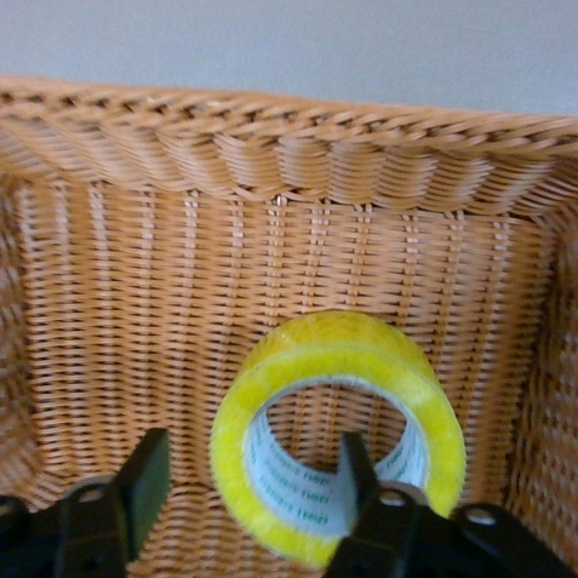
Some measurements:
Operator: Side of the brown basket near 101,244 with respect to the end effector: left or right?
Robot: left
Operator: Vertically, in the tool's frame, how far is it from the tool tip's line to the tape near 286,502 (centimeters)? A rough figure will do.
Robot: 5 cm down
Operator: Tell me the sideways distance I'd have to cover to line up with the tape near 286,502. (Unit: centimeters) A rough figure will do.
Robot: 1 cm right
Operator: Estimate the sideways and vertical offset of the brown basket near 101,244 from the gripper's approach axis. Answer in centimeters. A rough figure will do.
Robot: 8 cm left and 8 cm up
